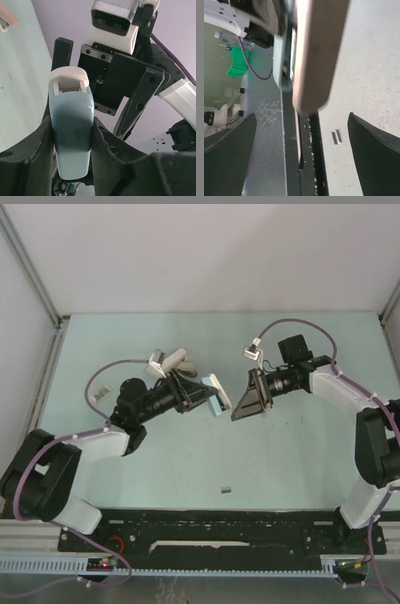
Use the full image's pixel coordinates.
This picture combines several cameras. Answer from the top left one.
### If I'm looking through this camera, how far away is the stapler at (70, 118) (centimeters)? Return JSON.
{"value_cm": 11}

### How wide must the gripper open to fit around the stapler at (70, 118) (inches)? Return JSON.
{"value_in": 1}

